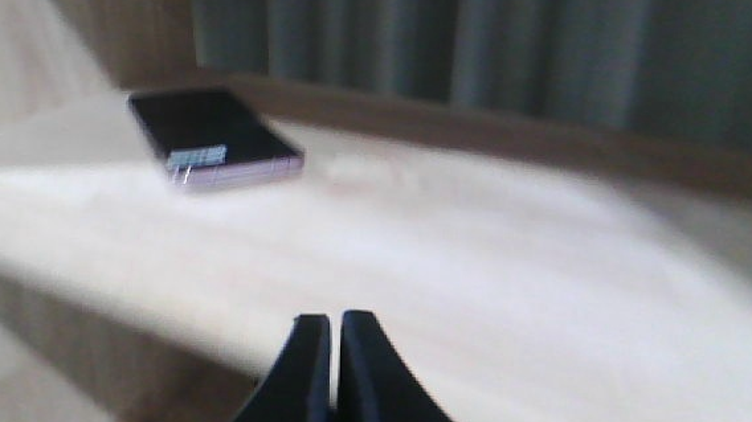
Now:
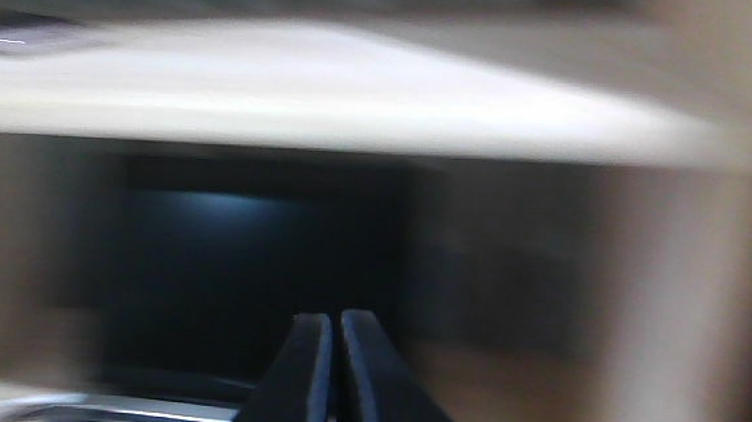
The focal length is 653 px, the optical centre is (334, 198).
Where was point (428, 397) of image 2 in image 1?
on the gripper
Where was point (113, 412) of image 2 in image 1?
out of view
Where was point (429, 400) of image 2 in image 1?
on the gripper
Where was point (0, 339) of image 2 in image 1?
[215, 403]
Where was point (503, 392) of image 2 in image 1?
out of view
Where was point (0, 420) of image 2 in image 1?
out of view
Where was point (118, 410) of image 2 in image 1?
out of view
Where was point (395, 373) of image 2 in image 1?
on the gripper
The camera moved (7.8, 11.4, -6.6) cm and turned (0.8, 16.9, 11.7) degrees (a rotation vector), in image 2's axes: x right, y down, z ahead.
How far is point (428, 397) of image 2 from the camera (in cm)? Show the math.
Same point in image 1: it moves with the camera, so can't triangulate
Estimated depth ≈ 8.8 cm
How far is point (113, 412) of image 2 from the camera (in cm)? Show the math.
Same point in image 1: out of view, so can't triangulate
Estimated depth ≈ 55.8 cm
